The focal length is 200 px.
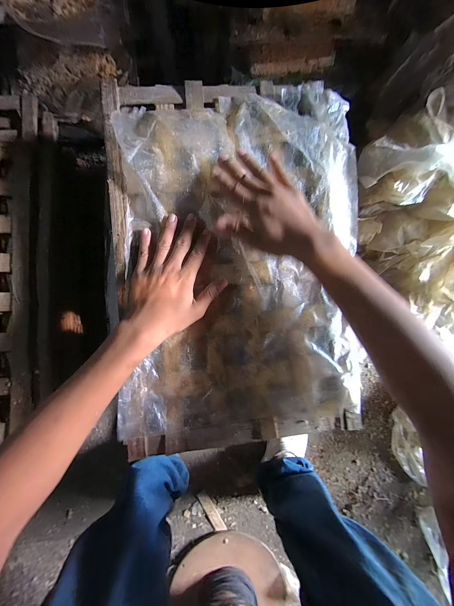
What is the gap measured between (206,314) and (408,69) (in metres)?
0.723

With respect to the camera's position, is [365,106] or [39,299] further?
[365,106]

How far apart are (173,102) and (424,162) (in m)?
0.512

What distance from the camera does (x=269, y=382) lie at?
28.9 cm

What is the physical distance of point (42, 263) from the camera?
36.6cm

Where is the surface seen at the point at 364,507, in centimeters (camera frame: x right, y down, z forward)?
(38.0, 56.2, 55.7)

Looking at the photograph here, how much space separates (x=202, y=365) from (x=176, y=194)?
0.248 meters

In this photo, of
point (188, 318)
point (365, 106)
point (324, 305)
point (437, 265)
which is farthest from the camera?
point (437, 265)

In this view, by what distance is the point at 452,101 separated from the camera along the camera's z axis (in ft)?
1.505

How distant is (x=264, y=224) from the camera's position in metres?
0.252

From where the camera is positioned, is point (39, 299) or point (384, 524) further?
point (384, 524)

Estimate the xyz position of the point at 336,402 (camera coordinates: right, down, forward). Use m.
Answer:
(0.155, 0.141, 0.286)

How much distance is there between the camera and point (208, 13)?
1.592 feet

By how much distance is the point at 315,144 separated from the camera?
31.5 cm

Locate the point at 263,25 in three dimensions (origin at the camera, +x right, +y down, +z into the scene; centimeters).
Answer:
(7.4, -57.1, 41.6)

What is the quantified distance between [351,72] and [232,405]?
2.679ft

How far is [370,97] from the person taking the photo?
1.647ft

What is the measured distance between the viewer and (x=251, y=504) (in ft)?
1.821

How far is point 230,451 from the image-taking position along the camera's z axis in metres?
0.580

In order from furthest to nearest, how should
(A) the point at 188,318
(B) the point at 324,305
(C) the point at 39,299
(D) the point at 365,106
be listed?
(D) the point at 365,106 > (C) the point at 39,299 > (B) the point at 324,305 > (A) the point at 188,318

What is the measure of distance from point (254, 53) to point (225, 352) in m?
0.693

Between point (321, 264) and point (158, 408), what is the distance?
0.932 ft

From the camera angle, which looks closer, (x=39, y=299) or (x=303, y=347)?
(x=303, y=347)
